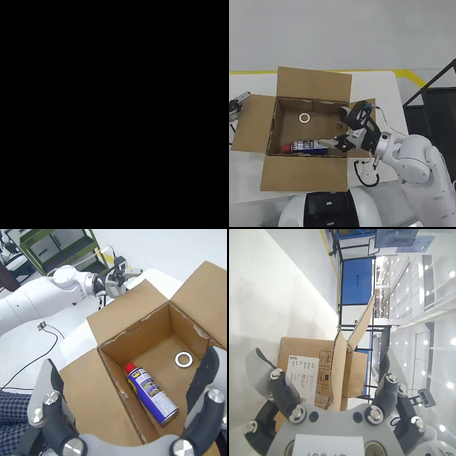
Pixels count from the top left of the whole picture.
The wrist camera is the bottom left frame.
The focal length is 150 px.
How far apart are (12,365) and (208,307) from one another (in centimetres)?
209.6

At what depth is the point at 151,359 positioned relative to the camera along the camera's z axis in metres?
0.47

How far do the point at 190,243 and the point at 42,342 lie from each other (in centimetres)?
224.8

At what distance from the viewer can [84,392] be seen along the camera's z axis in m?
0.34

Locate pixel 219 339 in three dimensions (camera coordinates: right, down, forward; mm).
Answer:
(217, -7, 267)

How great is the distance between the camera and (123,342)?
0.41m

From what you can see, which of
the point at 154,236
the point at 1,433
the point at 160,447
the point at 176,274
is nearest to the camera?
the point at 160,447

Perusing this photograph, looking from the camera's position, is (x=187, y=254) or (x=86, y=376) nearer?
(x=86, y=376)

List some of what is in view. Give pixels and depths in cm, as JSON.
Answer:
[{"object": "spray can", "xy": [151, 397], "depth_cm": 36.1}]

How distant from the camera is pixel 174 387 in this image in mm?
403

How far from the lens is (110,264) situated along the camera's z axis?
81.35 inches

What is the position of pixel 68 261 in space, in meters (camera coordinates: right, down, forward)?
(-0.461, -0.825, 1.549)

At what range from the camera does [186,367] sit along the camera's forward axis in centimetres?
41.1

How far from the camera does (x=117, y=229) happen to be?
2629 millimetres

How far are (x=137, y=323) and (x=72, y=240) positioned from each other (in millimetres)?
1730

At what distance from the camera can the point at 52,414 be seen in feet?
0.26

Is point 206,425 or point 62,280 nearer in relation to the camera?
point 206,425

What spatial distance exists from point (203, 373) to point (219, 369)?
0.046 ft
